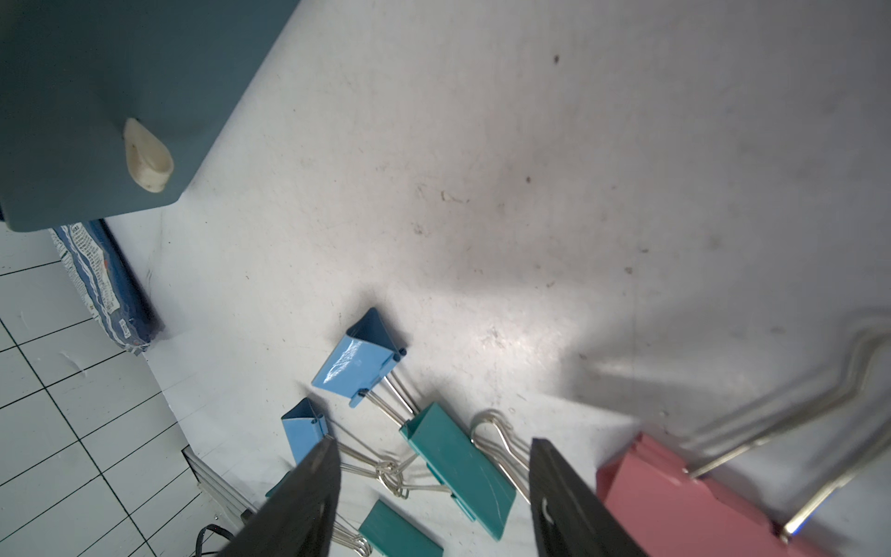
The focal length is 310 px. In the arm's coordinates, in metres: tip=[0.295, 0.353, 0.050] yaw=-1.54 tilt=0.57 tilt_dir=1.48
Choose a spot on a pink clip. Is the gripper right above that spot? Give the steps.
Pink clip: pixel (674, 493)
Spot straight below the gripper: (482, 387)
Offset right in the image ~ 0.061 m
Offset up in the image ~ 0.000 m
Image right, in the arm's axes = (cos(yaw), sin(yaw)) = (cos(-1.54), sin(-1.54)) = (0.031, -1.000)
Image up, in the arm's axes = (-sin(yaw), cos(yaw)) = (1.000, 0.031)
Move = offset right * image right + offset up * image up = 0.061 * (0.031, -1.000) + 0.000 * (1.000, 0.031) = (0.002, -0.061) m
Goal = tip + move = (0.295, 0.353) + (0.002, -0.061) = (0.297, 0.292) m
Distance to move = sqrt(0.002**2 + (-0.061)**2) = 0.061 m
Lined up (within 0.02 m)? 0.061 >= 0.02, so no
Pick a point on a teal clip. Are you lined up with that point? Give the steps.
Teal clip: pixel (458, 462)
Spot straight below the gripper: (482, 387)
Offset right in the image ~ -0.004 m
Offset up in the image ~ -0.029 m
Image right, in the arm's axes = (cos(yaw), sin(yaw)) = (cos(-1.54), sin(-1.54)) = (0.031, -1.000)
Image up, in the arm's axes = (-sin(yaw), cos(yaw)) = (1.000, 0.031)
Move = offset right * image right + offset up * image up = -0.004 * (0.031, -1.000) + (-0.029) * (1.000, 0.031) = (-0.029, 0.003) m
Goal = tip + move = (0.295, 0.353) + (-0.029, 0.003) = (0.266, 0.356) m
Distance to move = sqrt((-0.029)**2 + 0.003**2) = 0.029 m
Lined up (within 0.02 m)? 0.029 >= 0.02, so no
